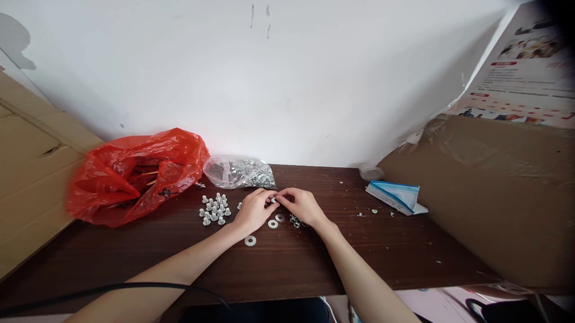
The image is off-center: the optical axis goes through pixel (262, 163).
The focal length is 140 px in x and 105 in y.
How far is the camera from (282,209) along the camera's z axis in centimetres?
34.2

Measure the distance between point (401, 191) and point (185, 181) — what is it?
0.55 m

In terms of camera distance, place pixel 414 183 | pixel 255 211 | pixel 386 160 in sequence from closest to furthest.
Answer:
pixel 255 211, pixel 414 183, pixel 386 160

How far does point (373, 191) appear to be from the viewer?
425mm

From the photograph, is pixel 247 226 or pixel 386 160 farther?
pixel 386 160

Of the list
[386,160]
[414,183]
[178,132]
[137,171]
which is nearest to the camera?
[178,132]

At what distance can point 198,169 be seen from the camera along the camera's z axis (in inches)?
12.95

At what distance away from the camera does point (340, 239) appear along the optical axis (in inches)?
9.53

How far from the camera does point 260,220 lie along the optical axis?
0.893 feet

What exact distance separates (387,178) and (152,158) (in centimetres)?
78.8

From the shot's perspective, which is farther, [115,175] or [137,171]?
[137,171]

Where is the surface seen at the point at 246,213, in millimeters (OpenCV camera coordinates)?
(-30, 126, 272)

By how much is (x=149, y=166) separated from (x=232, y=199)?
11.02 inches

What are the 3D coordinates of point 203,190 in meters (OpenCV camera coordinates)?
(-0.152, 0.091, 0.374)

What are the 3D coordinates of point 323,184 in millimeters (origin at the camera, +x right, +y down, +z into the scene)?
(189, 87, 448)

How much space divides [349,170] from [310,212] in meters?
0.36

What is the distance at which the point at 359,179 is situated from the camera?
0.50m

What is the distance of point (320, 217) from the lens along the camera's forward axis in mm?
269

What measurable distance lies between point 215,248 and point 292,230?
157 mm

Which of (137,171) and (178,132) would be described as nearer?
(178,132)

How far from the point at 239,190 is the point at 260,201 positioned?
0.12 m

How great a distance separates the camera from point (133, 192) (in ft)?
1.06

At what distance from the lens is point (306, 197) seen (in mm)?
293
